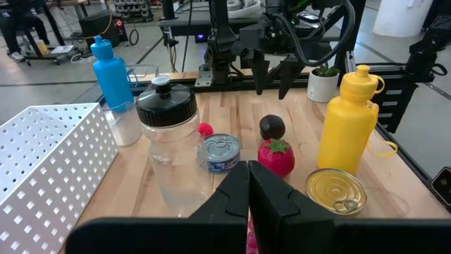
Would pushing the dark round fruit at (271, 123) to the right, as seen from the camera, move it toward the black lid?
No.
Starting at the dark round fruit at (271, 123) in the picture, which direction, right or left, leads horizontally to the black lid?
Left.
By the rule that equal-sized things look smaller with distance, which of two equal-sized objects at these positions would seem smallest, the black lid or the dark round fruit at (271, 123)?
The dark round fruit.
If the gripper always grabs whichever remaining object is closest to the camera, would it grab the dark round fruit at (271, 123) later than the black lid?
Yes.
